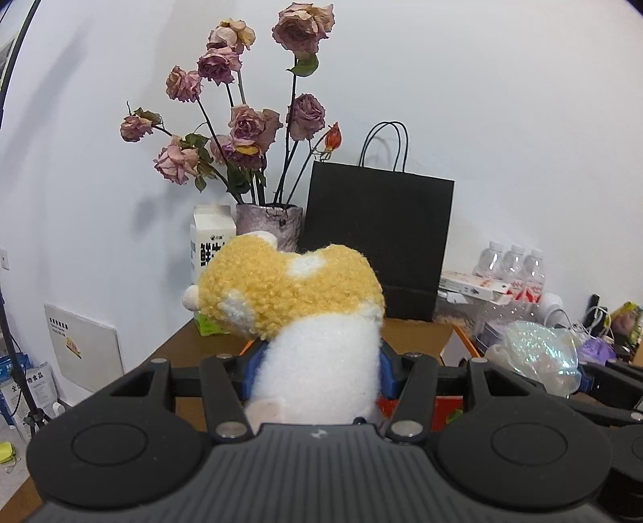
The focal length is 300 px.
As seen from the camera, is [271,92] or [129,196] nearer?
[271,92]

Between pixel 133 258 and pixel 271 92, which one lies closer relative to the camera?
pixel 271 92

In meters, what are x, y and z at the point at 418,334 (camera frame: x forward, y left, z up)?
(0.513, -0.178, -0.121)

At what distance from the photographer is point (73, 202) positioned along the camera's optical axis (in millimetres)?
660

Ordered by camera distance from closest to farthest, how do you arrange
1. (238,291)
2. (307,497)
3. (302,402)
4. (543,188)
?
(307,497) → (302,402) → (238,291) → (543,188)

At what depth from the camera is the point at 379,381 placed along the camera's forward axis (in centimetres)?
11.0

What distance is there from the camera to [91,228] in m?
0.67

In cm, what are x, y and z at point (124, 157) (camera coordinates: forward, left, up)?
(62.1, 50.8, 28.8)

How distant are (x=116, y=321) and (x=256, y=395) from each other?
86.7 centimetres

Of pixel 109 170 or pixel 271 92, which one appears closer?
pixel 271 92

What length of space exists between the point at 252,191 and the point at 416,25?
0.54 m

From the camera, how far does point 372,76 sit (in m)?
0.54

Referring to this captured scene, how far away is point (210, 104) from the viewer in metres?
0.58

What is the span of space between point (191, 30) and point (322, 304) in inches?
31.74

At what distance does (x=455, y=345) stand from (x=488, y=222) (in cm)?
29.2

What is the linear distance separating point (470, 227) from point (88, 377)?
128.5 cm

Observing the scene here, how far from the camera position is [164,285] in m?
0.69

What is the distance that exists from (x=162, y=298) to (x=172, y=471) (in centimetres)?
76.0

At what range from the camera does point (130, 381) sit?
0.08m

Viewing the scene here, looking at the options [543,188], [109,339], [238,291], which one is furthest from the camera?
[109,339]

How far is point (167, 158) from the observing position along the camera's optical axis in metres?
0.38

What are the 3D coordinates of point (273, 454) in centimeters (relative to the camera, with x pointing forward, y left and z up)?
(5.1, 0.9, -3.7)

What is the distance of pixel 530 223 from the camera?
22.44 inches
